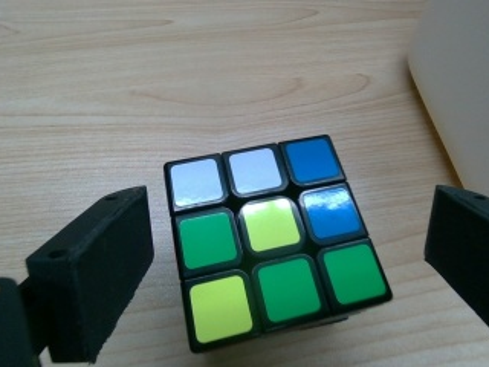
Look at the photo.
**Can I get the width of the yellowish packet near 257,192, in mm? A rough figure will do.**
I can't answer that: there isn't a yellowish packet in the photo.

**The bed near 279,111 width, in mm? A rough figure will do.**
This photo doesn't show any bed.

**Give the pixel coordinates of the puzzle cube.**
277,239

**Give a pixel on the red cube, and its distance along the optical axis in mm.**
I can't tell, because I don't see any red cube.

